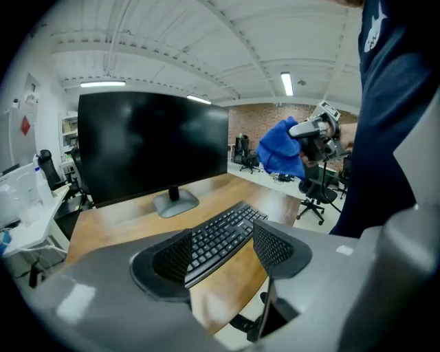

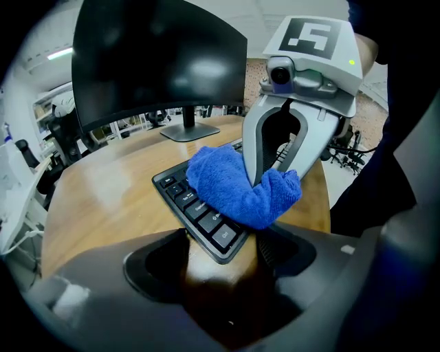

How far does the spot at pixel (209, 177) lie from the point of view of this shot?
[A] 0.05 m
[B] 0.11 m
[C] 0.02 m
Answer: B
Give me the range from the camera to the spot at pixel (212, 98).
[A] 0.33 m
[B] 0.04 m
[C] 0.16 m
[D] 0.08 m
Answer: A
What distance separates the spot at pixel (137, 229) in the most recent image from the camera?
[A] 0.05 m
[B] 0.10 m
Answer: B
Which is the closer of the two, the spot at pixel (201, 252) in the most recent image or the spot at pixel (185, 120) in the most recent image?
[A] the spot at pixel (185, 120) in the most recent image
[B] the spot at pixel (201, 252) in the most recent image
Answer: B
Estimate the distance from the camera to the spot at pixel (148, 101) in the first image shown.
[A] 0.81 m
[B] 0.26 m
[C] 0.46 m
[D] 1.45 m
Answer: B
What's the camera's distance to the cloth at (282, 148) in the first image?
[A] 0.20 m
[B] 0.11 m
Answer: A
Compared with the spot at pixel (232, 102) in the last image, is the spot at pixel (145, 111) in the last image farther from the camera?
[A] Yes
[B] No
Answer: B
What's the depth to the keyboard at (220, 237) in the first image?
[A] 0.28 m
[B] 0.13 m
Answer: A
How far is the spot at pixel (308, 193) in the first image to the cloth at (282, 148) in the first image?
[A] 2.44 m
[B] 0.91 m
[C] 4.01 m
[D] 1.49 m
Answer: D
